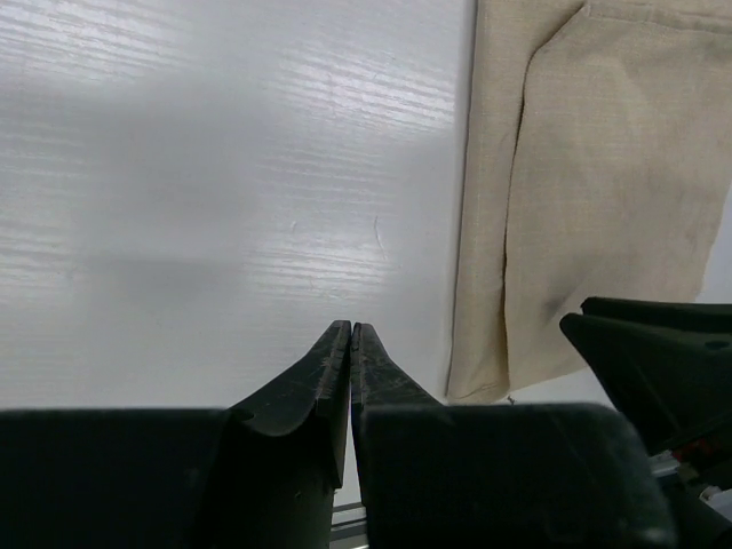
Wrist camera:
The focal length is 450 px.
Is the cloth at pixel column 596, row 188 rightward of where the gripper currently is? yes
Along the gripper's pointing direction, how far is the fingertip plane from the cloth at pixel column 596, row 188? 13.9 centimetres
